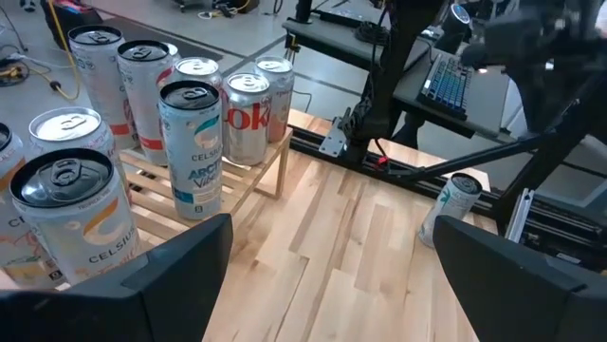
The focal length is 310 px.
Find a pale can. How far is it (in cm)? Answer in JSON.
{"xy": [191, 104], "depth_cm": 28.1}
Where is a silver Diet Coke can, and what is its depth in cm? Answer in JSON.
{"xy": [248, 85], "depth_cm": 39.0}
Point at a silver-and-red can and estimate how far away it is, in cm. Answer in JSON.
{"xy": [144, 55], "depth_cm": 34.0}
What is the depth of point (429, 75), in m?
1.048
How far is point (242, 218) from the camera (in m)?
0.598
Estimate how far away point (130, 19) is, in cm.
328.6
